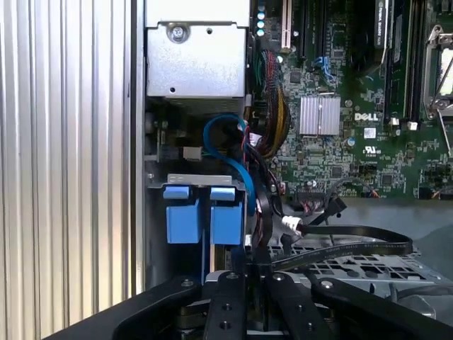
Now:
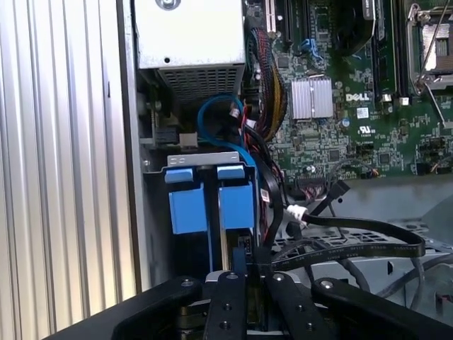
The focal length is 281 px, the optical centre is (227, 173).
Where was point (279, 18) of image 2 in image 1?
[295, 34]
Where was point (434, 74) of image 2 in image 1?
[449, 100]
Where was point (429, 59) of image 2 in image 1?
[445, 83]
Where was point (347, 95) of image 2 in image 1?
[356, 115]
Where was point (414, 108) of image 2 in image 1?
[423, 132]
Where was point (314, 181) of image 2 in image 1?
[314, 196]
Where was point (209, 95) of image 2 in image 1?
[215, 113]
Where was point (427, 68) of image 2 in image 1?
[442, 93]
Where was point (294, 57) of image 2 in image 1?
[307, 72]
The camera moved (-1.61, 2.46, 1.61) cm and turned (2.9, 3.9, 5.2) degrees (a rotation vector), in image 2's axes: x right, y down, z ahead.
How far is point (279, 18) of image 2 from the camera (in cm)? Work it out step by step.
Match in image 1: (295, 34)
Lens distortion: small
Corrected for the turn = (295, 34) rotated by (-2.9, -3.9, -5.2) degrees = (262, 48)
Shift in y = 48 - 18 = 30 px
Pixels from centre = 48 - 173 = -125 px
Depth = (focal length · move down - pixels from centre · move ahead) / shift = (281 · 2.46 - (-125) · 1.61) / 30 = (691.26 - (-201.25)) / 30 = 892.51 / 30 = 29.8 cm
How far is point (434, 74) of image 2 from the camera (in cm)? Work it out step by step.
Match in image 1: (449, 100)
Lens distortion: small
Corrected for the turn = (449, 100) rotated by (-2.9, -3.9, -5.2) degrees = (411, 100)
Shift in y = 100 - 74 = 26 px
Pixels from centre = 100 - 173 = -73 px
Depth = (focal length · move down - pixels from centre · move ahead) / shift = (281 · 2.46 - (-73) · 1.61) / 26 = (691.26 - (-117.53)) / 26 = 808.79 / 26 = 31.1 cm
